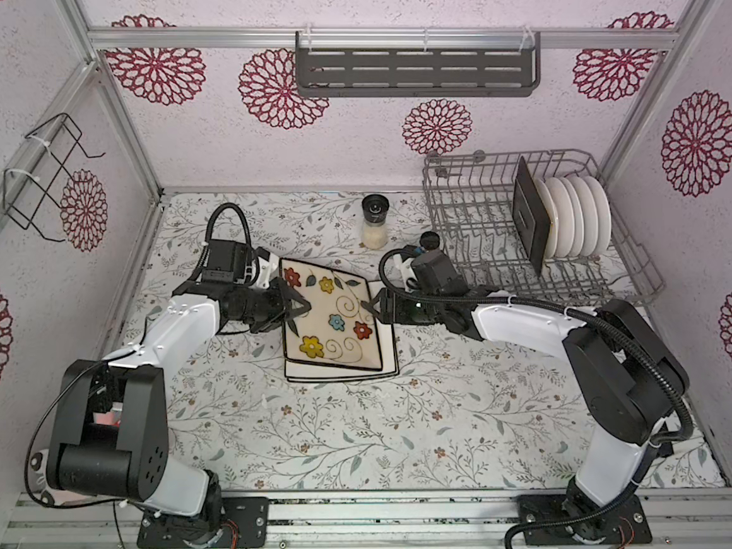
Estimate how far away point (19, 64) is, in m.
0.779
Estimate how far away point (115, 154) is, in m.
1.114
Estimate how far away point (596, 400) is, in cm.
51.2
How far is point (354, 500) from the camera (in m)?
0.784
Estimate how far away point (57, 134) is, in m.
0.830
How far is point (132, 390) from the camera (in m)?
0.449
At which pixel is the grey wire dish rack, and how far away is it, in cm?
(469, 192), 123.4 cm
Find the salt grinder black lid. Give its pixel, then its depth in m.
(376, 207), 1.042 m
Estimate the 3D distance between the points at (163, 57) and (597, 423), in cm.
101.0
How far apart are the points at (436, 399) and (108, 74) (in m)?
0.952
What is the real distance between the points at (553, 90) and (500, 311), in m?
0.658
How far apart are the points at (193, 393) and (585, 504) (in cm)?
67.8
